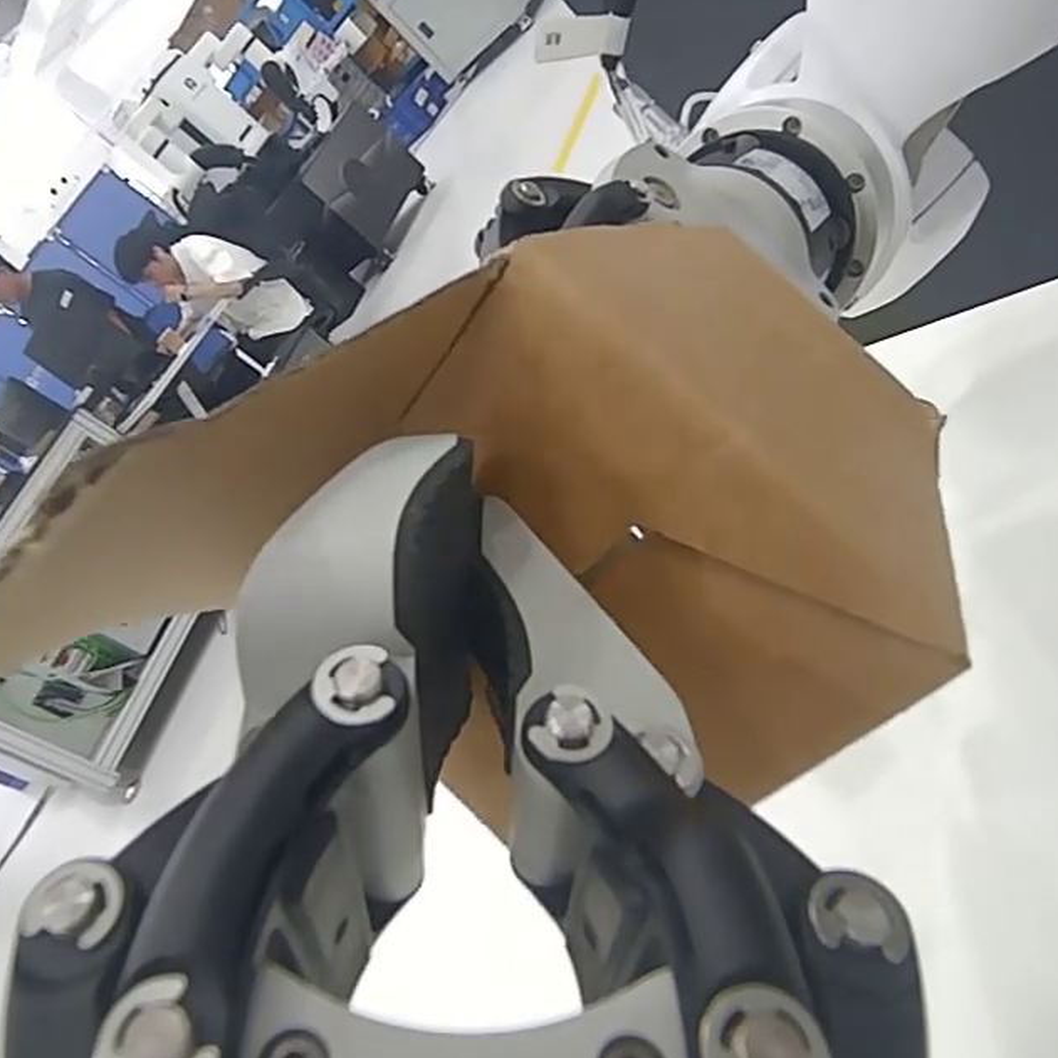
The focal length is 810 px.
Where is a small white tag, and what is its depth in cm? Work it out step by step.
Location: (568, 37)
Edges: (536, 41), (627, 33)
Size in the image = √((627 − 536)² + (41 − 33)²) = 91 px
Real size ≈ 2.6 cm
Distance from the camera = focal length × real size ÷ size in the image = 810 × 2.6 ÷ 91 = 23.1 cm
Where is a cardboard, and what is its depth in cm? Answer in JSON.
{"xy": [628, 375], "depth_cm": 10.8}
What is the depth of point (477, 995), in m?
0.471
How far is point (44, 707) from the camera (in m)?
2.847
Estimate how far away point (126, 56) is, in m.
6.304
